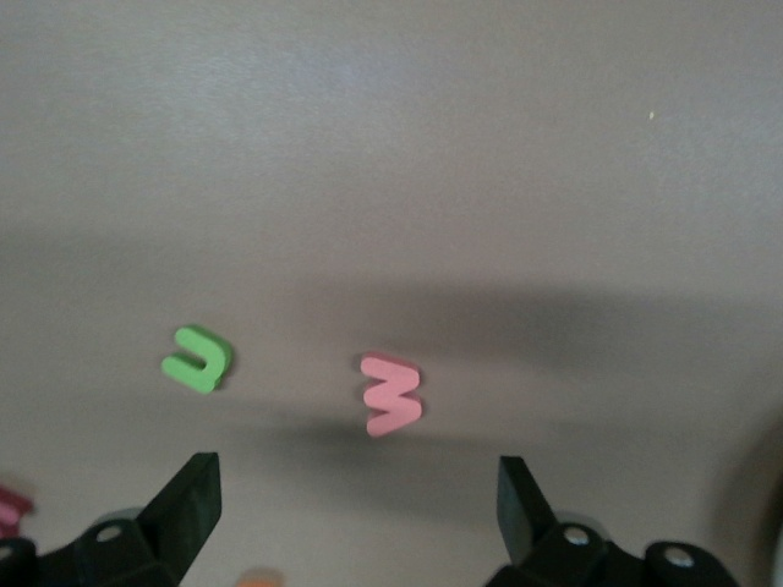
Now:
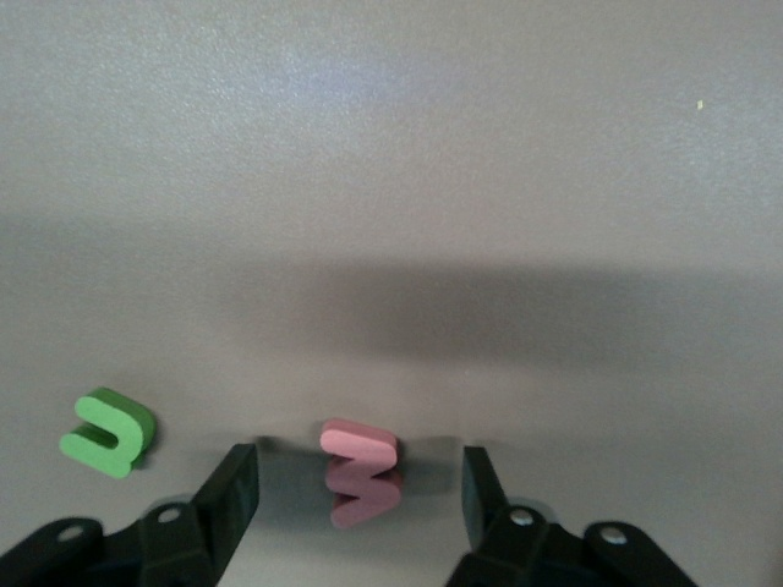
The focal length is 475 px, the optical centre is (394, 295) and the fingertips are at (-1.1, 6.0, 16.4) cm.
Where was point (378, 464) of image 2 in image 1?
[404, 385]
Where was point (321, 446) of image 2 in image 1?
[360, 371]
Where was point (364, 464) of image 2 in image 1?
[394, 385]
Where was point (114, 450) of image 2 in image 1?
[202, 371]
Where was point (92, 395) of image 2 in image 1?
[188, 327]
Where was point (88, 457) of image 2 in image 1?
[182, 376]
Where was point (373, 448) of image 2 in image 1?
[401, 373]
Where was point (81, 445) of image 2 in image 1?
[178, 366]
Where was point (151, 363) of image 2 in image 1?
[231, 306]
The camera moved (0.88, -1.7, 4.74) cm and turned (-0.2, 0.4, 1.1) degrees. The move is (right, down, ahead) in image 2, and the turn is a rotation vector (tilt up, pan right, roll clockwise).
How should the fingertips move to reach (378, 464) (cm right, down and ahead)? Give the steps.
Same point in image 1: (404, 385)
Lens distortion: small
Corrected for the turn = (404, 385) rotated by (0.2, -0.4, -1.1) degrees = (402, 383)
Shift in y = 383 − 464 = -81 px
Pixels from centre = 383 − 295 = 88 px
Depth = (focal length × move down − pixels from centre × move ahead) / shift = (475 × (-1.7) − 88 × 4.74) / (-81) = (-807.5 − 417.12) / (-81) = -1224.62 / (-81) = 15.1 cm
Right of the camera = (x − centre x) × depth / focal length = (378 − 394) × 15.1 / 475 = -0.5 cm
Down from the camera = (y − centre y) × depth / focal length = (464 − 295) × 15.1 / 475 = 5.4 cm
From the fingertips = (right, down, depth) − fingertips = (-0.5, 5.4, 15.1) − (-1.1, 6.0, 16.4) = (0.6, -0.6, -1.3) cm
Between the fingers? yes
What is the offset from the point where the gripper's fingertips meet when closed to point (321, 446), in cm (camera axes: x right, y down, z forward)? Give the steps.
Same point in image 1: (360, 371)
Lens distortion: small
Corrected for the turn = (360, 371) rotated by (0.2, -0.4, -1.1) degrees = (358, 370)
Shift in y = 370 − 446 = -76 px
Pixels from centre = 370 − 295 = 75 px
Depth = (focal length × move down − pixels from centre × move ahead) / shift = (475 × (-1.7) − 75 × 4.74) / (-76) = (-807.5 − 355.5) / (-76) = -1163 / (-76) = 15.3 cm
Right of the camera = (x − centre x) × depth / focal length = (321 − 394) × 15.3 / 475 = -2.4 cm
Down from the camera = (y − centre y) × depth / focal length = (446 − 295) × 15.3 / 475 = 4.9 cm
From the fingertips = (right, down, depth) − fingertips = (-2.4, 4.9, 15.3) − (-1.1, 6.0, 16.4) = (-1.3, -1.1, -1.1) cm
Between the fingers? maybe
